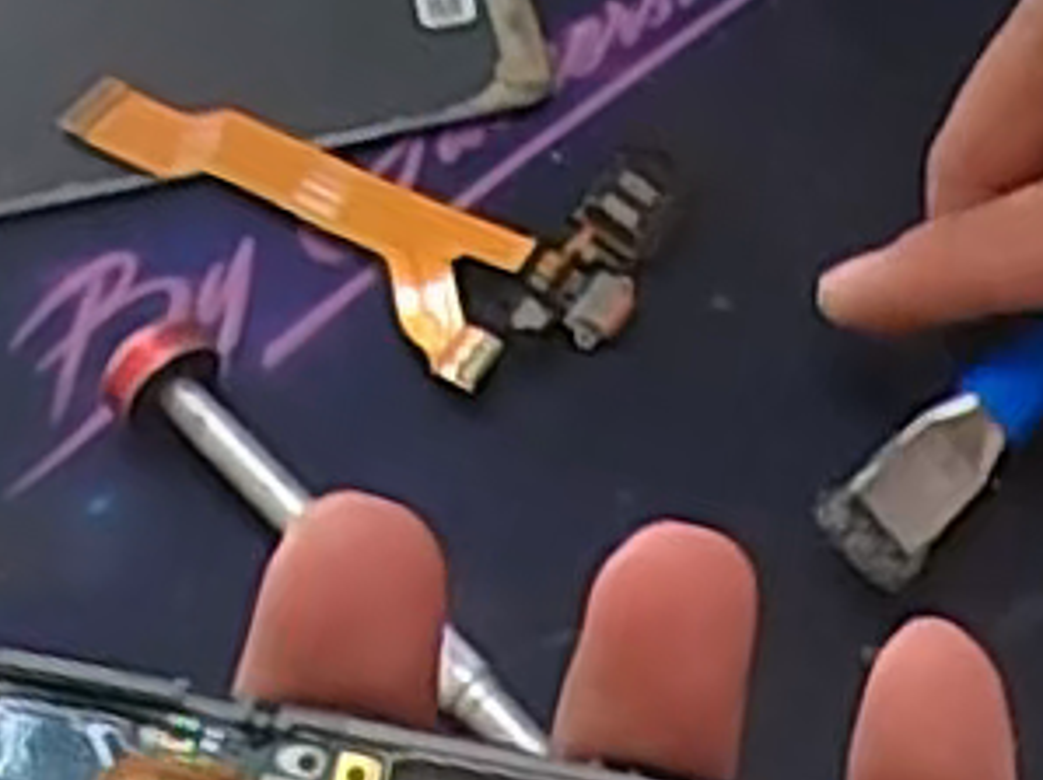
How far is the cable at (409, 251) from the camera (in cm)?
34.0
